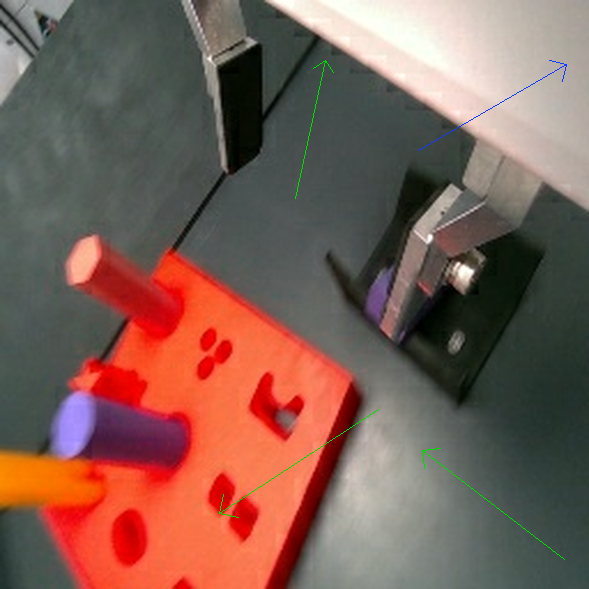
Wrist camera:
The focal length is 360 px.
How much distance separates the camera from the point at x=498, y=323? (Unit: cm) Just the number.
28.8

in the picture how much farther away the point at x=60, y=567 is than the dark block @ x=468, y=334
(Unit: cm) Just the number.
9.0

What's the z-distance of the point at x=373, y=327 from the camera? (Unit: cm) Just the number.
33.1

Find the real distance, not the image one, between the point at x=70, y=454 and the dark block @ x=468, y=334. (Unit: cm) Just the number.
29.8

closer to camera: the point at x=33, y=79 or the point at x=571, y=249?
point at x=571, y=249

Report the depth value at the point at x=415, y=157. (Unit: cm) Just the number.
36.4

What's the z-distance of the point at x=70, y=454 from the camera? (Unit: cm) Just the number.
22.7

